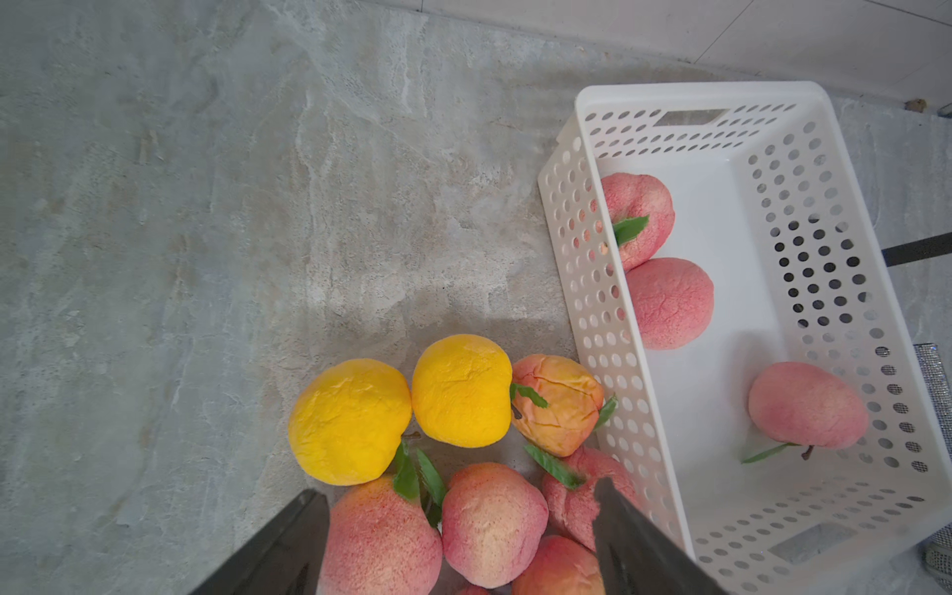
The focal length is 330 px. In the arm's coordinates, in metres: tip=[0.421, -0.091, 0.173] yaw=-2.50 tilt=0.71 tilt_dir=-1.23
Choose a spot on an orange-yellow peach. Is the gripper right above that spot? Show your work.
Orange-yellow peach: at (557, 426)
Spot straight below the gripper: (420, 436)
Error right in the picture ≈ 0.091 m
Error up in the picture ≈ 0.002 m
Picture right, in the arm's axes = (cos(yaw), sin(yaw)) = (cos(-2.50), sin(-2.50)) = (-0.801, -0.598)
Picture up, in the arm's axes = (-sin(yaw), cos(yaw)) = (0.598, -0.801)
Move = error right × picture right + error up × picture up = 0.091 × (-0.801, -0.598) + 0.002 × (0.598, -0.801) = (-0.072, -0.056) m
Goal = tip + move = (0.421, -0.091) + (-0.072, -0.056) = (0.349, -0.147) m
Distance to move = √((-0.072)² + (-0.056)²) = 0.091 m
Lined up (within 0.02 m)? 0.091 ≥ 0.02, so no
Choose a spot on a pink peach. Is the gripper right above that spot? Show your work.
Pink peach: at (669, 286)
Spot straight below the gripper: (420, 436)
Error right in the picture ≈ 0.176 m
Error up in the picture ≈ 0.092 m
Picture right, in the arm's axes = (cos(yaw), sin(yaw)) = (cos(-2.50), sin(-2.50)) = (-0.801, -0.598)
Picture up, in the arm's axes = (-sin(yaw), cos(yaw)) = (0.598, -0.801)
Move = error right × picture right + error up × picture up = 0.176 × (-0.801, -0.598) + 0.092 × (0.598, -0.801) = (-0.086, -0.179) m
Goal = tip + move = (0.421, -0.091) + (-0.086, -0.179) = (0.335, -0.270) m
Distance to move = √((-0.086)² + (-0.179)²) = 0.199 m
Lined up (within 0.02 m)? 0.199 ≥ 0.02, so no
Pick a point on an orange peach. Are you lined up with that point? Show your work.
Orange peach: at (385, 550)
Spot straight below the gripper: (420, 436)
Error right in the picture ≈ -0.018 m
Error up in the picture ≈ -0.051 m
Picture right, in the arm's axes = (cos(yaw), sin(yaw)) = (cos(-2.50), sin(-2.50)) = (-0.801, -0.598)
Picture up, in the arm's axes = (-sin(yaw), cos(yaw)) = (0.598, -0.801)
Move = error right × picture right + error up × picture up = -0.018 × (-0.801, -0.598) + (-0.051) × (0.598, -0.801) = (-0.016, 0.052) m
Goal = tip + move = (0.421, -0.091) + (-0.016, 0.052) = (0.405, -0.039) m
Distance to move = √((-0.016)² + 0.052²) = 0.054 m
Lined up (within 0.02 m)? 0.054 ≥ 0.02, so no
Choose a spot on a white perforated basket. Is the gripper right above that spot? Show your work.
White perforated basket: at (781, 523)
Spot straight below the gripper: (420, 436)
Error right in the picture ≈ 0.275 m
Error up in the picture ≈ -0.071 m
Picture right, in the arm's axes = (cos(yaw), sin(yaw)) = (cos(-2.50), sin(-2.50)) = (-0.801, -0.598)
Picture up, in the arm's axes = (-sin(yaw), cos(yaw)) = (0.598, -0.801)
Move = error right × picture right + error up × picture up = 0.275 × (-0.801, -0.598) + (-0.071) × (0.598, -0.801) = (-0.263, -0.108) m
Goal = tip + move = (0.421, -0.091) + (-0.263, -0.108) = (0.158, -0.199) m
Distance to move = √((-0.263)² + (-0.108)²) = 0.284 m
Lined up (within 0.02 m)? 0.284 ≥ 0.02, so no
